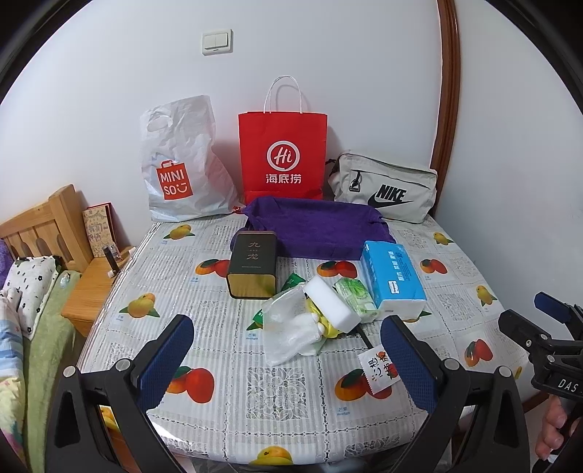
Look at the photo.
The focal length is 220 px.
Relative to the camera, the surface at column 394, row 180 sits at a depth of 58cm.
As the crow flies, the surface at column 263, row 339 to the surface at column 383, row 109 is 76cm.
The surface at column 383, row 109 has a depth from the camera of 59cm.
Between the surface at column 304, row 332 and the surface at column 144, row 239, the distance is 48cm.
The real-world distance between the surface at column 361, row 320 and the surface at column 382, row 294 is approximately 5cm.
